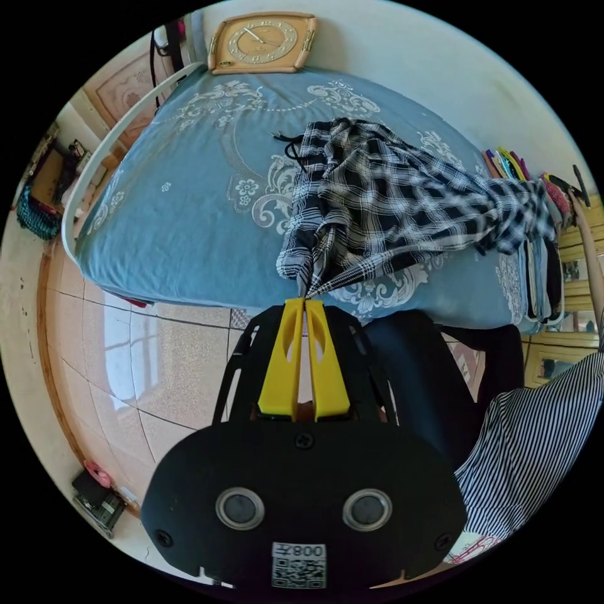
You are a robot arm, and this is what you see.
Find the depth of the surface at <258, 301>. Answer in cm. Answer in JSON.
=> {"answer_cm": 27.3}
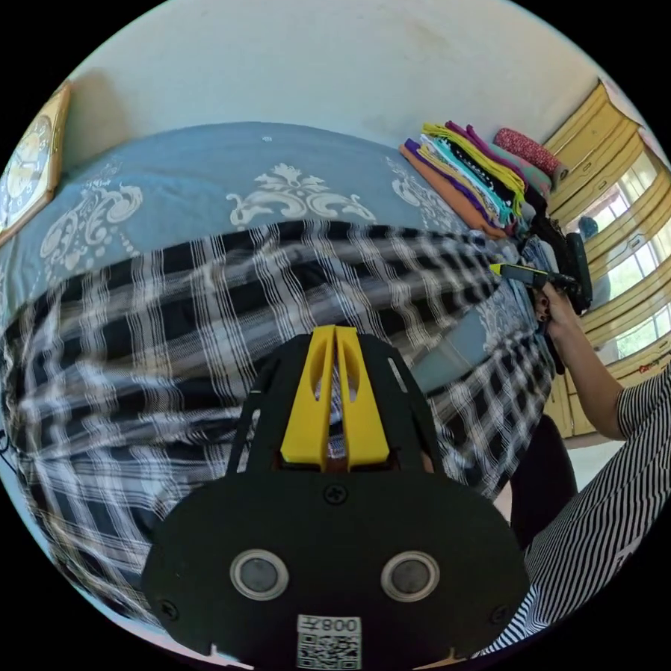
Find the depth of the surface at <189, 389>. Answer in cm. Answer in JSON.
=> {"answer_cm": 15.1}
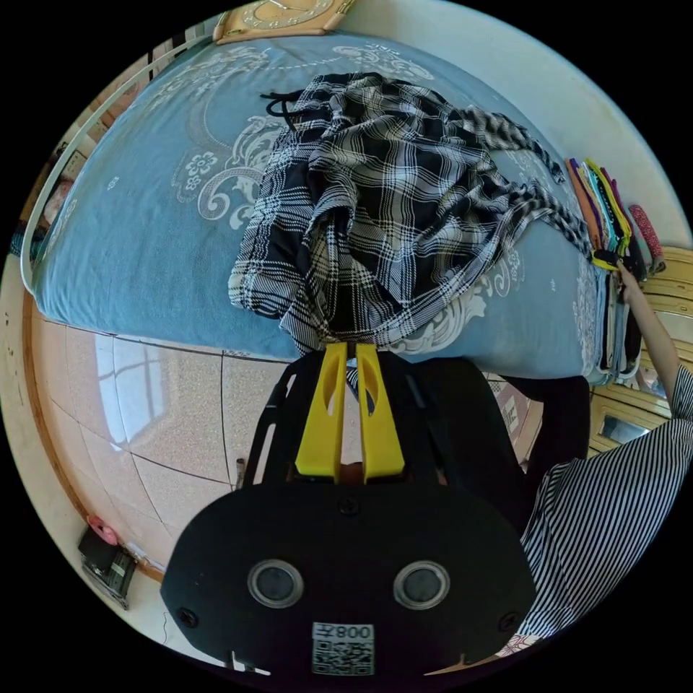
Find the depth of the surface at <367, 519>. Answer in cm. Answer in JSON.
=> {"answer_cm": 4.3}
